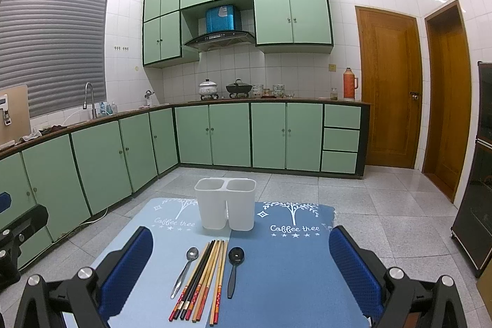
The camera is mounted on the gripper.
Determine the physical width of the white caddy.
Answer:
Best guess: 14.5 cm.
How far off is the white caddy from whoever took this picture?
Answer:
It's 55.2 cm away.
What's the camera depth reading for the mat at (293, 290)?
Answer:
35.7 cm from the camera.
